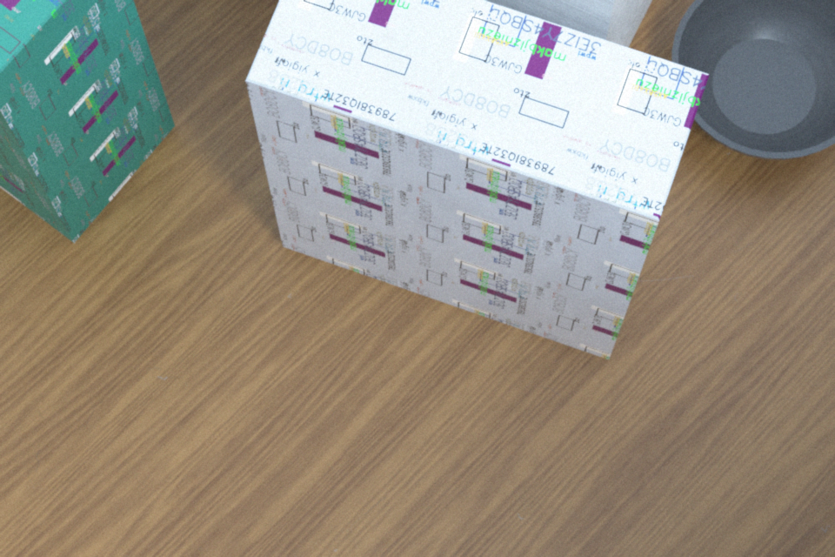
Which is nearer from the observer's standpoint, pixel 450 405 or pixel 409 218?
pixel 409 218

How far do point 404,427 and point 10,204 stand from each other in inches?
8.45

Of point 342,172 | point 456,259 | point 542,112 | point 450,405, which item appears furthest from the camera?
point 450,405

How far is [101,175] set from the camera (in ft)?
2.86

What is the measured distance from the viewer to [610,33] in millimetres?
818

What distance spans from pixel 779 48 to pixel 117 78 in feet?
1.05

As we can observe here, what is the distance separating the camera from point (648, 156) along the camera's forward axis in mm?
699

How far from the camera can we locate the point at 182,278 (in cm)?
89.2

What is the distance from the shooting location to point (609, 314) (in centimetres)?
81.6

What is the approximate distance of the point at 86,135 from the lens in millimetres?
829

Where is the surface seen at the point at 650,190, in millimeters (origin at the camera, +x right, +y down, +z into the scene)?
(84, -32, 695)

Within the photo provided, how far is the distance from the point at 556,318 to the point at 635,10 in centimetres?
14.8

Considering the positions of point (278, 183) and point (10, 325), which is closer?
point (278, 183)

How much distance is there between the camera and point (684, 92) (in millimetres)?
706

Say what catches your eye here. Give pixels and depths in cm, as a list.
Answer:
- box (471,155): 69.9 cm

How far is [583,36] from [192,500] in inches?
11.43

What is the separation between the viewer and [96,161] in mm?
858

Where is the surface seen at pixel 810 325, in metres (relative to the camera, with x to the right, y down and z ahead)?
(0.181, 0.021, 0.885)
